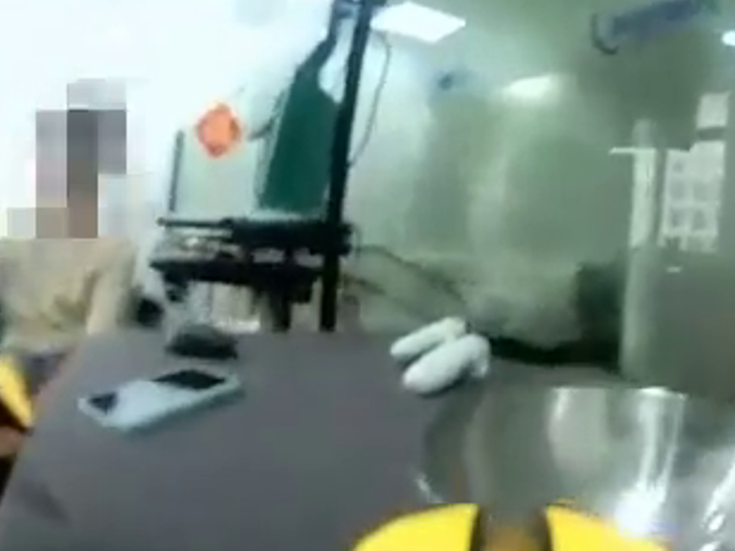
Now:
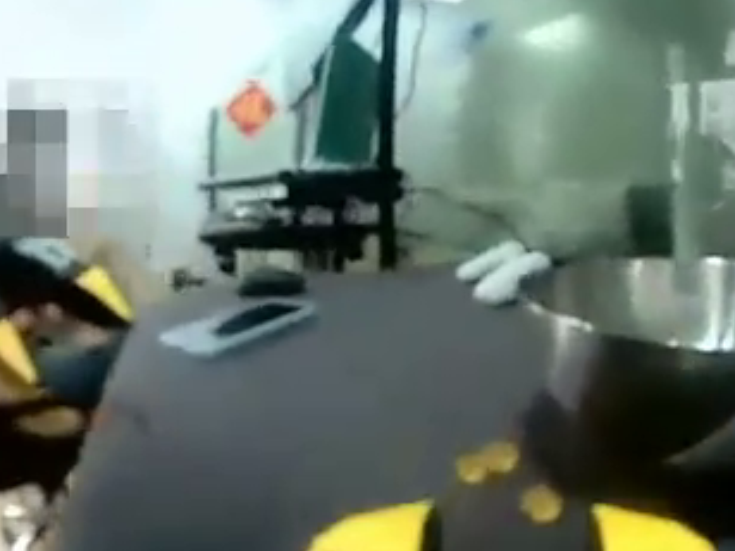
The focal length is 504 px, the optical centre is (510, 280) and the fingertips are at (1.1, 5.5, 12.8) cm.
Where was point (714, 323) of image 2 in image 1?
[646, 467]
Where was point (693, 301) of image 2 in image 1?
[623, 444]
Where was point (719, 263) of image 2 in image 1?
[658, 398]
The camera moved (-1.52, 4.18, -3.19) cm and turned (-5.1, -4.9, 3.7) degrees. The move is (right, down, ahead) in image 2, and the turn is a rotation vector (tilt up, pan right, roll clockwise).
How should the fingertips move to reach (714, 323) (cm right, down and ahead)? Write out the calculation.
Match in image 1: (646, 467)
Lens distortion: too large to triangulate
Depth by eye ≈ 29.4 cm
Right of the camera ≈ 12.7 cm
Down from the camera ≈ 2.6 cm
From the fingertips = (right, down, depth) - fingertips = (12.7, 2.6, 29.4) - (1.1, 5.5, 12.8) = (11.6, -2.9, 16.6) cm
Between the fingers? no
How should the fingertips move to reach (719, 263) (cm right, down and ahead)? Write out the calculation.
Match in image 1: (658, 398)
Lens distortion: too large to triangulate
Depth by eye ≈ 31.4 cm
Right of the camera ≈ 13.9 cm
Down from the camera ≈ -1.2 cm
From the fingertips = (right, down, depth) - fingertips = (13.9, -1.2, 31.4) - (1.1, 5.5, 12.8) = (12.8, -6.7, 18.6) cm
Between the fingers? no
